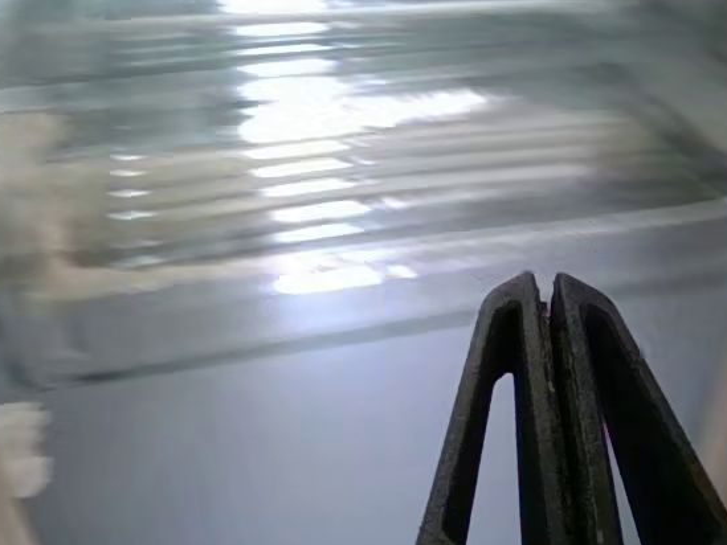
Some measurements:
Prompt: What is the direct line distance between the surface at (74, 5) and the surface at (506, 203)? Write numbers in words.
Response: three hundred three millimetres

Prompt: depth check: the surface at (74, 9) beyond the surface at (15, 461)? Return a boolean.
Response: false

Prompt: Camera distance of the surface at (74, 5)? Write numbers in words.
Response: five hundred fifty-nine millimetres

